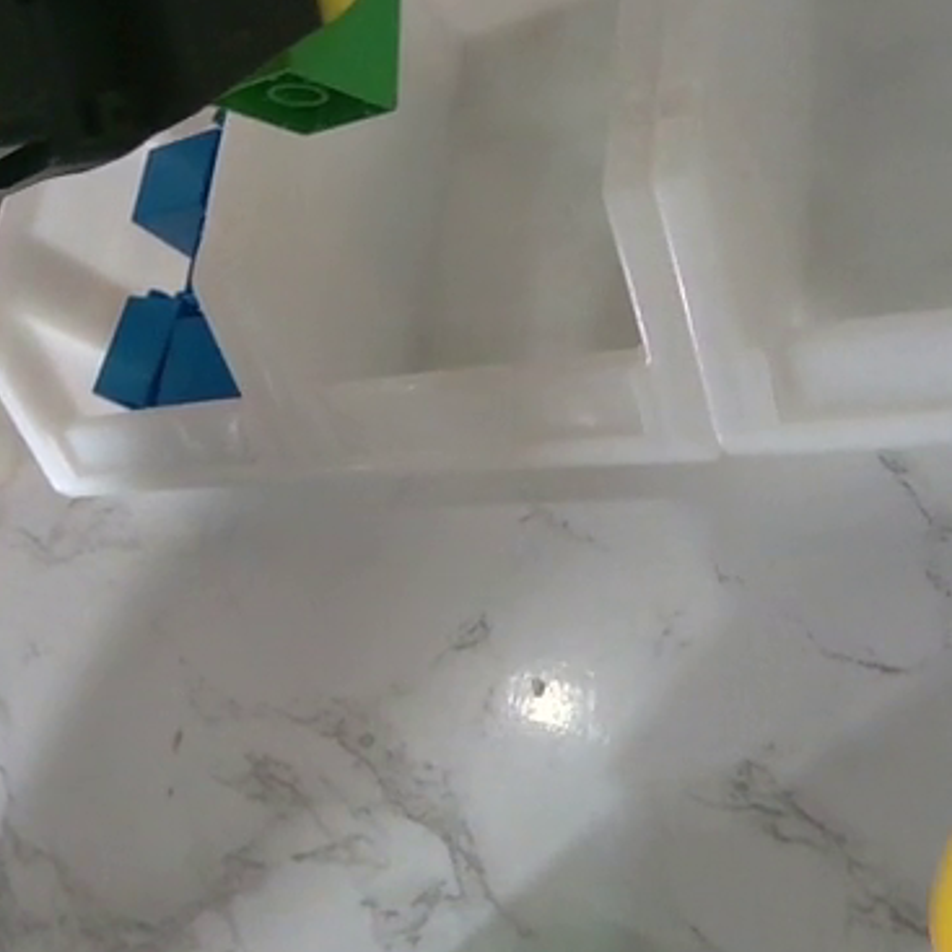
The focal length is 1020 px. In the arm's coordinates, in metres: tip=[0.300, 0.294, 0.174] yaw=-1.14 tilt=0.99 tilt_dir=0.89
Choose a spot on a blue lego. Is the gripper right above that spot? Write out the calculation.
Blue lego: pixel (172, 201)
Where the gripper would land: (858, 906)
Gap right in the image ≈ -0.194 m
Gap up in the image ≈ 0.240 m
Image right, in the arm's axes = (cos(yaw), sin(yaw)) = (cos(-1.14), sin(-1.14)) = (0.418, -0.909)
Image up, in the arm's axes = (-sin(yaw), cos(yaw)) = (0.909, 0.418)
Move = gap right * image right + gap up * image up = -0.194 * (0.418, -0.909) + 0.240 * (0.909, 0.418) = (0.137, 0.277) m
Goal = tip + move = (0.300, 0.294) + (0.137, 0.277) = (0.437, 0.571) m
Distance to move = sqrt(0.137^2 + 0.277^2) = 0.309 m
Lined up (within 0.02 m)? 0.309 >= 0.02, so no
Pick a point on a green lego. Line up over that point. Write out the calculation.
Green lego: pixel (333, 81)
Where the gripper would land: (858, 906)
Gap right in the image ≈ -0.044 m
Gap up in the image ≈ 0.144 m
Image right, in the arm's axes = (cos(yaw), sin(yaw)) = (cos(-1.14), sin(-1.14)) = (0.418, -0.909)
Image up, in the arm's axes = (-sin(yaw), cos(yaw)) = (0.909, 0.418)
Move = gap right * image right + gap up * image up = -0.044 * (0.418, -0.909) + 0.144 * (0.909, 0.418) = (0.113, 0.100) m
Goal = tip + move = (0.300, 0.294) + (0.113, 0.100) = (0.413, 0.394) m
Distance to move = sqrt(0.113^2 + 0.100^2) = 0.151 m
Lined up to begin with (within 0.02 m)? 0.151 >= 0.02, so no
